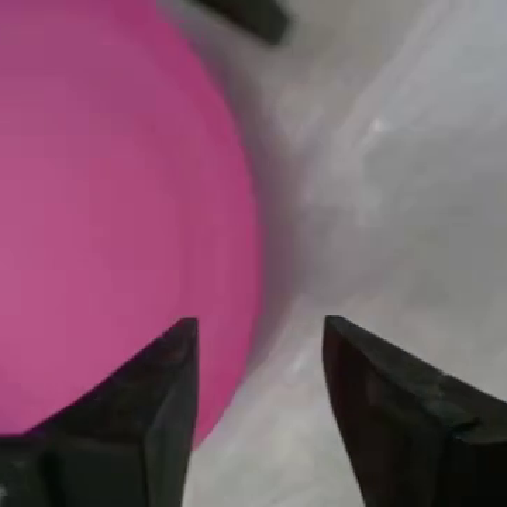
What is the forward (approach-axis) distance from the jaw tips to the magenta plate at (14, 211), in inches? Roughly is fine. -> 4 inches
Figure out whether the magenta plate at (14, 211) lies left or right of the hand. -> left
